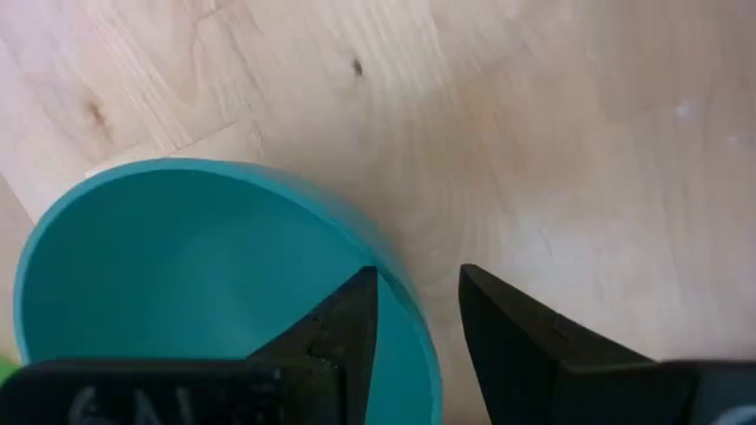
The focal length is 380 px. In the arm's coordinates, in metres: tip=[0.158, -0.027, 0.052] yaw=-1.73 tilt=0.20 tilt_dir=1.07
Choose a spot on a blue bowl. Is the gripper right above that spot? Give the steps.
Blue bowl: at (187, 252)
Where the gripper would land: (432, 208)
Offset right in the picture ~ -0.118 m
Offset up in the picture ~ -0.022 m
Picture right, in the arm's axes = (cos(yaw), sin(yaw)) = (cos(-1.73), sin(-1.73)) = (-0.159, -0.987)
Picture up, in the arm's axes = (-sin(yaw), cos(yaw)) = (0.987, -0.159)
Move = offset right * picture right + offset up * picture up = -0.118 * (-0.159, -0.987) + (-0.022) * (0.987, -0.159) = (-0.003, 0.120) m
Goal = tip + move = (0.158, -0.027) + (-0.003, 0.120) = (0.155, 0.093) m
Distance to move = sqrt((-0.003)**2 + 0.120**2) = 0.120 m
Lined up (within 0.02 m)? 0.120 >= 0.02, so no
